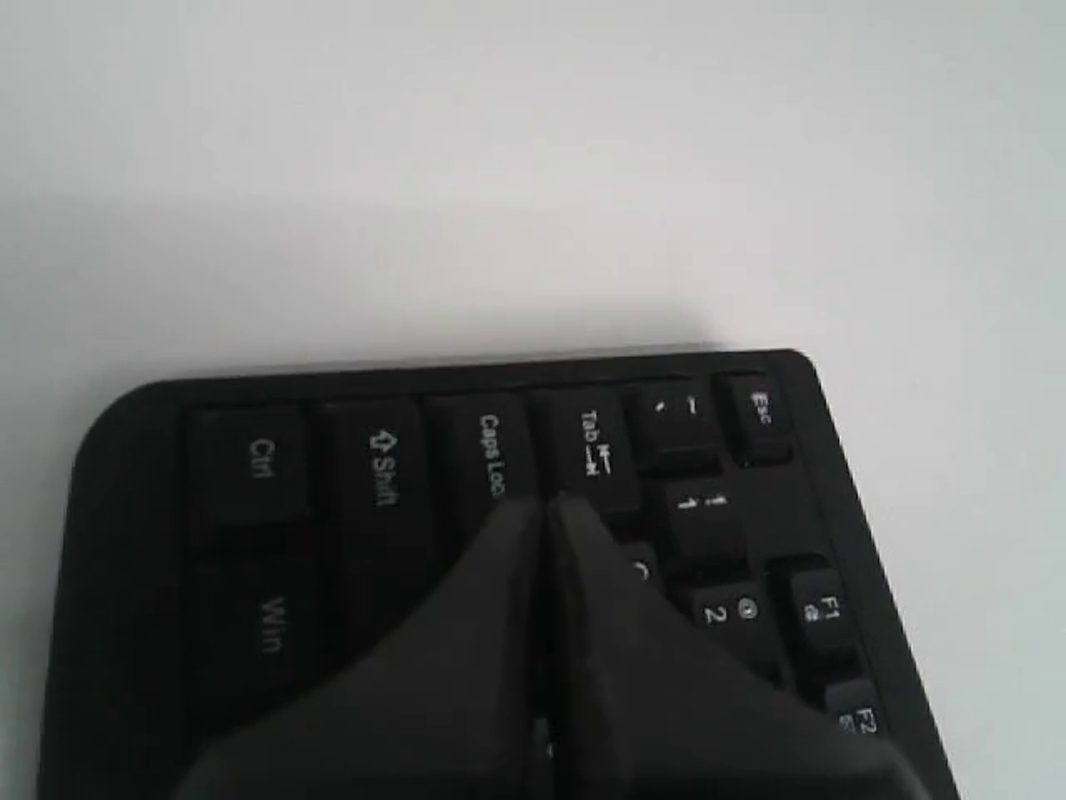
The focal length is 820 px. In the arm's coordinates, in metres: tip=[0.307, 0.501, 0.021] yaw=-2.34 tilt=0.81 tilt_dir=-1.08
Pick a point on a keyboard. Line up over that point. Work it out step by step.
Keyboard: pixel (260, 524)
Going straight down, the gripper lands at: (477, 621)
Offset right in the picture ≈ -0.040 m
Offset up in the picture ≈ 0.011 m
Picture right, in the arm's axes = (cos(yaw), sin(yaw)) = (cos(-2.34), sin(-2.34)) = (-0.696, -0.718)
Picture up, in the arm's axes = (-sin(yaw), cos(yaw)) = (0.718, -0.696)
Move = offset right * picture right + offset up * picture up = -0.040 * (-0.696, -0.718) + 0.011 * (0.718, -0.696) = (0.036, 0.021) m
New position = tip + move = (0.307, 0.501) + (0.036, 0.021) = (0.343, 0.522) m
Length of the move = sqrt(0.036^2 + 0.021^2) = 0.042 m
Lined up before moving (within 0.02 m)? 0.042 >= 0.02, so no
